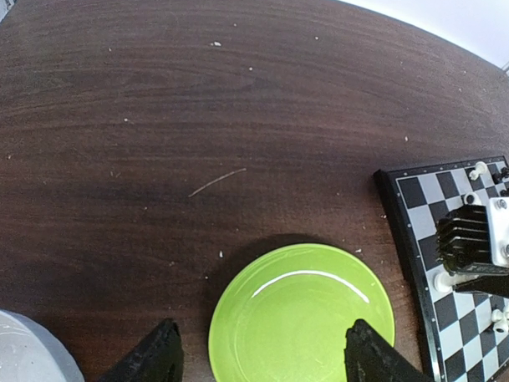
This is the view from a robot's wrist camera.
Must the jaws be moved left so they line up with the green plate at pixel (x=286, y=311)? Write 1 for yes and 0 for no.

0

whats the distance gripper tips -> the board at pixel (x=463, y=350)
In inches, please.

10.2

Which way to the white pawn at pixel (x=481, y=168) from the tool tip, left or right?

right

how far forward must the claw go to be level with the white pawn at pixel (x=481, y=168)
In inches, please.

8.3

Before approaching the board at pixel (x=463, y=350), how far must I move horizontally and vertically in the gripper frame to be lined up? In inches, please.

8.1 to the right / 5.8 down

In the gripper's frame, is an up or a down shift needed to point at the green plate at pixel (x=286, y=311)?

down

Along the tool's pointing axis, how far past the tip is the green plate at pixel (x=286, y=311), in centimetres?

8.3

